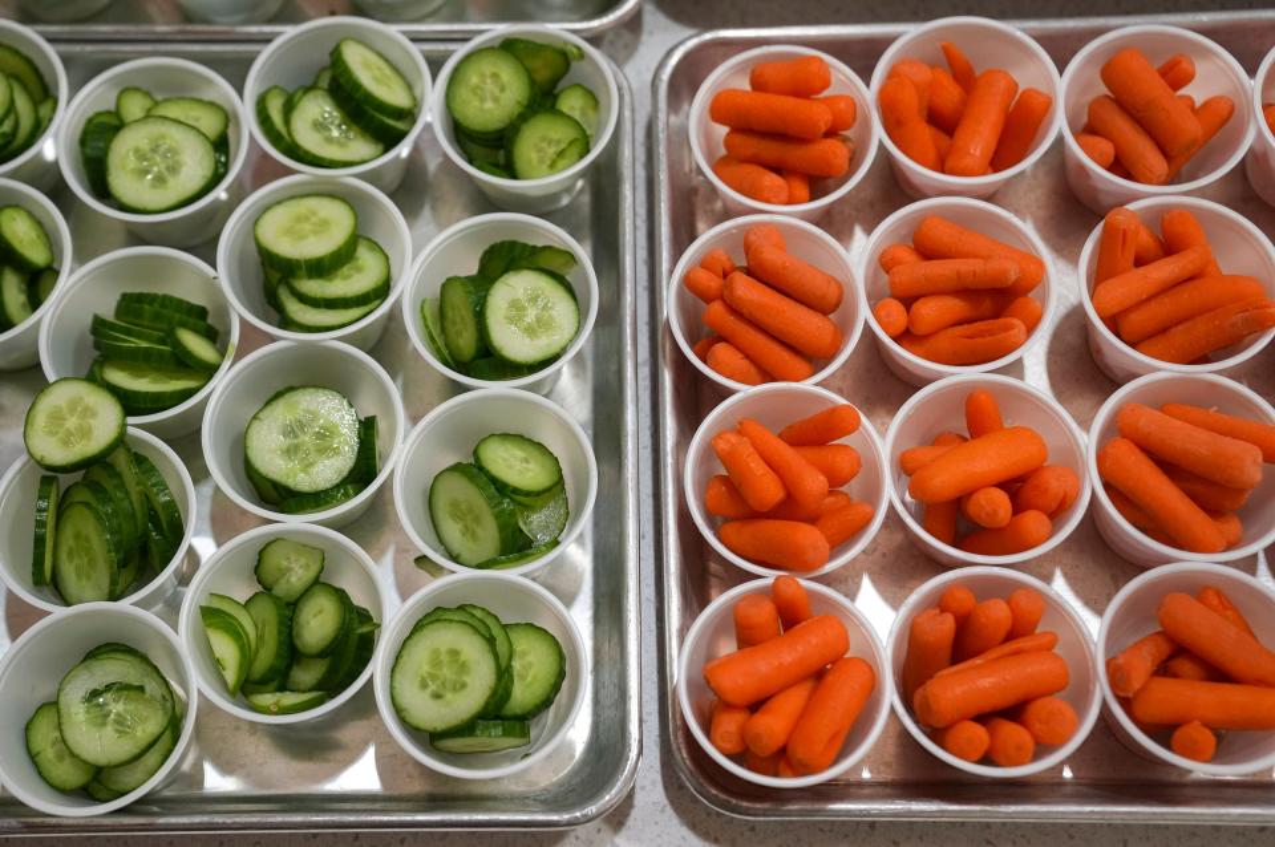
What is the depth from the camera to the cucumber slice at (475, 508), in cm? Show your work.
Edge pixels: (447, 467), (496, 563)
Actual size parallel to the image plane ≈ 3.9 cm
Size in the image = √((496 − 447)² + (563 − 467)²) = 108 px
Focal length ≈ 1450 px
Distance from the camera = focal length × actual size ÷ size in the image = 1450 × 3.9 ÷ 108 = 52.4 cm
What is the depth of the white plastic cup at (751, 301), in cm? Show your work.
Edge pixels: (666, 303), (863, 304)
Actual size parallel to the image plane ≈ 7.8 cm
Size in the image = √((863 − 666)² + (304 − 303)²) = 197 px
Distance from the camera = focal length × actual size ÷ size in the image = 1450 × 7.8 ÷ 197 = 57.4 cm
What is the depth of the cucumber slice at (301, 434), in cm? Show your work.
Edge pixels: (243, 441), (359, 441)
Actual size parallel to the image plane ≈ 4.3 cm
Size in the image = 359 − 243 = 116 px
Distance from the camera = focal length × actual size ÷ size in the image = 1450 × 4.3 ÷ 116 = 53.8 cm
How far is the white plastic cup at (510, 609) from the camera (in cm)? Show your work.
Edge pixels: (372, 680), (590, 680)
Actual size parallel to the image plane ≈ 7.7 cm
Size in the image = 590 − 372 = 218 px
Distance from the camera = focal length × actual size ÷ size in the image = 1450 × 7.7 ÷ 218 = 51.2 cm
